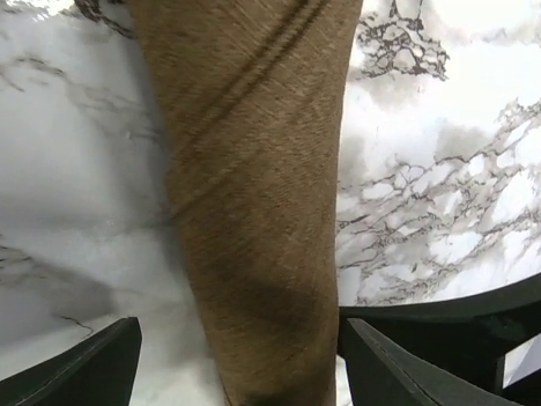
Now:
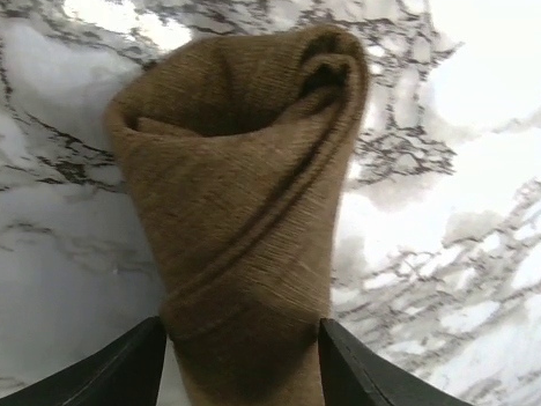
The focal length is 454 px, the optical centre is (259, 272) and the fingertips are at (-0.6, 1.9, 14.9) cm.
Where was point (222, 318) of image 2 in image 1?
[236, 162]
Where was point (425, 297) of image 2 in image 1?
[417, 218]
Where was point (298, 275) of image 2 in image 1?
[312, 120]
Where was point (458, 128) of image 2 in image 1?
[452, 29]
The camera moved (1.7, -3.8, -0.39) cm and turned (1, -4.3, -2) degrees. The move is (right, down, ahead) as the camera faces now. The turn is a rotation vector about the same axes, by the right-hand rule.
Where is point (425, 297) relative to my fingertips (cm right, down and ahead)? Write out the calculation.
Same point in image 1: (417, 218)
Lens distortion: small
Corrected for the turn = (417, 218) rotated by (-1, 4.3, 2) degrees = (458, 231)
Disparity in y = 231 - 297 = -66 px
Pixels from centre = 231 - 272 = -41 px
Depth = (focal length · move down - pixels from centre · move ahead) / disparity = (454 · (-3.8) - (-41) · (-0.39)) / (-66) = (-1725.2 - 15.99) / (-66) = -1741.19 / (-66) = 26.4 cm
Right of the camera = (x - centre x) · depth / focal length = (425 - 259) · 26.4 / 454 = 9.7 cm
Down from the camera = (y - centre y) · depth / focal length = (297 - 272) · 26.4 / 454 = 1.5 cm
Offset = (right, down, depth) - fingertips = (9.7, 1.5, 26.4) - (-0.6, 1.9, 14.9) = (10.3, -0.4, 11.5) cm
If I closed now, would that point be between the fingertips? no
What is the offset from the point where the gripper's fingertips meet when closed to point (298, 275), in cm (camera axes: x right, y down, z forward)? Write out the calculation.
Same point in image 1: (312, 120)
Lens distortion: small
Corrected for the turn = (312, 120) rotated by (-1, 4.3, 2) degrees = (352, 130)
Disparity in y = 130 - 275 = -145 px
Pixels from centre = 130 - 272 = -142 px
Depth = (focal length · move down - pixels from centre · move ahead) / disparity = (454 · (-3.8) - (-142) · (-0.39)) / (-145) = (-1725.2 - 55.38) / (-145) = -1780.58 / (-145) = 12.3 cm
Right of the camera = (x - centre x) · depth / focal length = (298 - 259) · 12.3 / 454 = 1.1 cm
Down from the camera = (y - centre y) · depth / focal length = (275 - 272) · 12.3 / 454 = 0.1 cm
Offset = (right, down, depth) - fingertips = (1.1, 0.1, 12.3) - (-0.6, 1.9, 14.9) = (1.7, -1.8, -2.6) cm
If I closed now, would that point be between the fingertips? no
